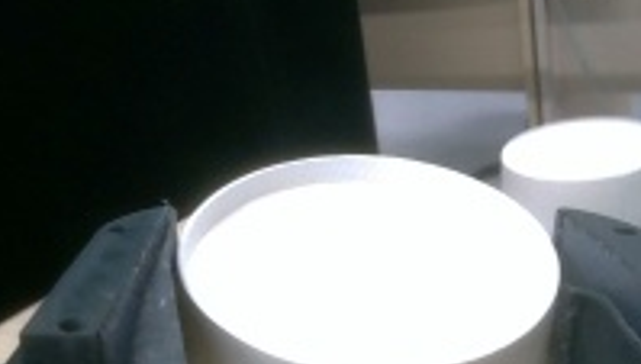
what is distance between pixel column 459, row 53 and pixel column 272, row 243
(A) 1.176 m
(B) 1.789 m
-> B
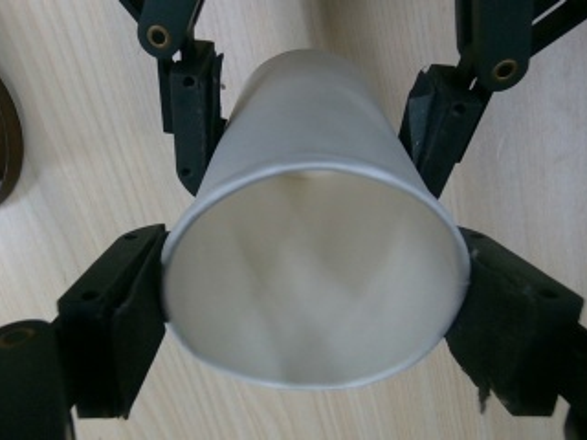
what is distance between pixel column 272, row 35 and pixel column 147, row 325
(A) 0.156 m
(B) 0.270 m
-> A
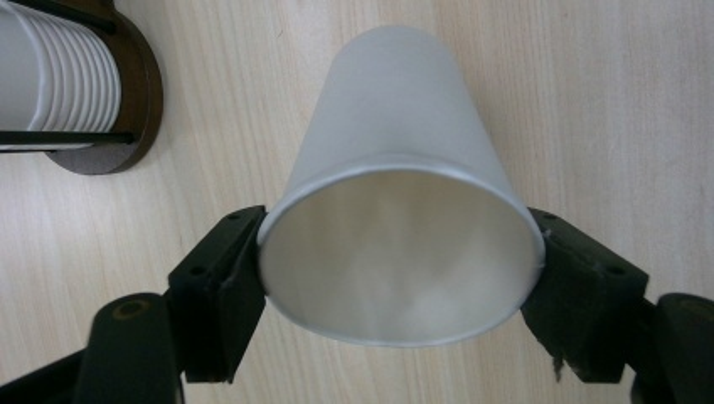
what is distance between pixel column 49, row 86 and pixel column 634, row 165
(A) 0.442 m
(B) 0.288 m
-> B
